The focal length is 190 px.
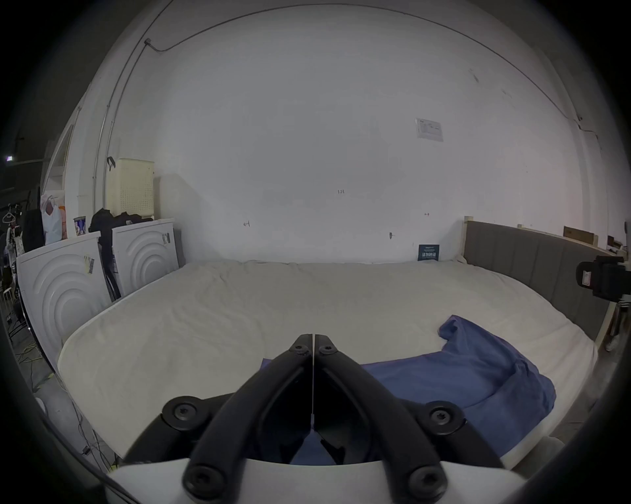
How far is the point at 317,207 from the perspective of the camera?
1187mm

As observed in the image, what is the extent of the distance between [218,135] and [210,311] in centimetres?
126.6

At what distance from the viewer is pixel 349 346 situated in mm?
433

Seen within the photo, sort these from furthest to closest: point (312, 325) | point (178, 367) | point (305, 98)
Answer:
point (305, 98) > point (312, 325) > point (178, 367)

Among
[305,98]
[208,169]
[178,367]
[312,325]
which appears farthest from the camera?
[208,169]

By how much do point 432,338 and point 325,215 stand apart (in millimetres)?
947

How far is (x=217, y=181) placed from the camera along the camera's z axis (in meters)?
1.18

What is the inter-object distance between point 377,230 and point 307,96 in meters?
1.07

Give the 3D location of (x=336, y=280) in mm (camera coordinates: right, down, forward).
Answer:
(97, 132, 881)

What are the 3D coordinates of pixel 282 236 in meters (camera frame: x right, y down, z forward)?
(-0.224, -0.113, 1.240)

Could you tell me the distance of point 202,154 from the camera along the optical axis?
3.736 feet

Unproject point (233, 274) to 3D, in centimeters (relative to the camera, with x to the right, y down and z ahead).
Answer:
(-44.8, 11.5, 95.3)

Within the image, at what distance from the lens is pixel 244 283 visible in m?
0.83

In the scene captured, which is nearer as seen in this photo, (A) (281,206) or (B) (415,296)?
(B) (415,296)

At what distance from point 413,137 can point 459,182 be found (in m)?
0.48

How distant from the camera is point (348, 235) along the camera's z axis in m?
1.21

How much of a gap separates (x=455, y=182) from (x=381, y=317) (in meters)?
1.22

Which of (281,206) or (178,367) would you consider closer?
(178,367)

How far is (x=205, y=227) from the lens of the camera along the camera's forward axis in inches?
49.78

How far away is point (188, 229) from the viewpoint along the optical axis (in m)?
1.28

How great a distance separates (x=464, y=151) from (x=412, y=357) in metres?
1.54

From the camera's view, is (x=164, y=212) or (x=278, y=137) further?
(x=164, y=212)

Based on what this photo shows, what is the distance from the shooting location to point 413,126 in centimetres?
101.1
